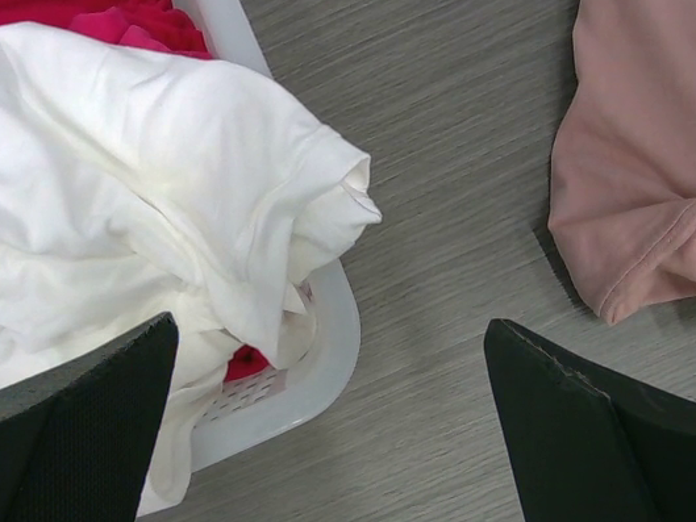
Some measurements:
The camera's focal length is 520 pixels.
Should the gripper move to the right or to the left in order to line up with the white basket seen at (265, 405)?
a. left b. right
a
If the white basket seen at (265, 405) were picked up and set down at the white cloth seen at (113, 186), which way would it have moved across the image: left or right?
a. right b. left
b
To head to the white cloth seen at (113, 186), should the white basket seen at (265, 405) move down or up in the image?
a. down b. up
b
